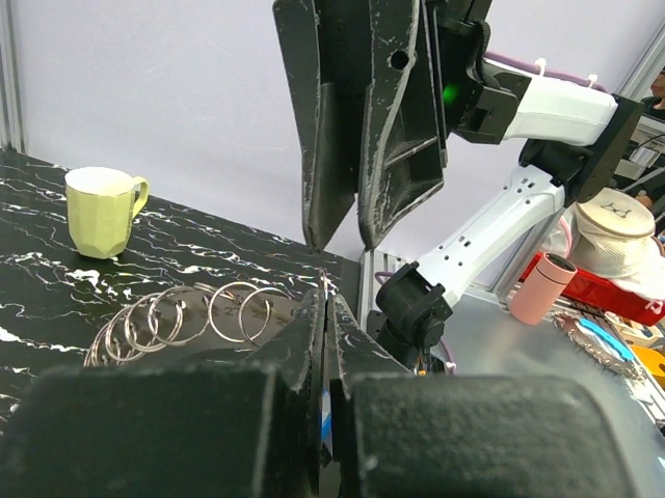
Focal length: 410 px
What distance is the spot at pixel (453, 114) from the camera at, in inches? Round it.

11

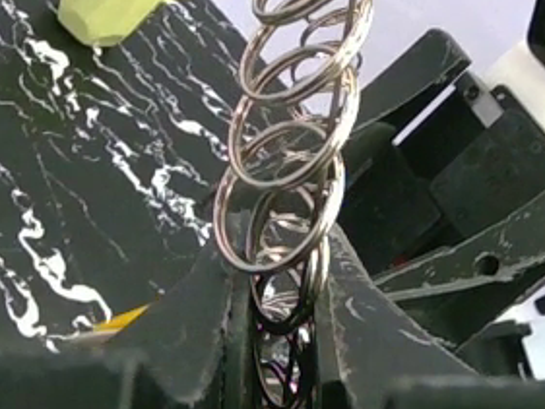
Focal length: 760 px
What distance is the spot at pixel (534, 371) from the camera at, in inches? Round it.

21

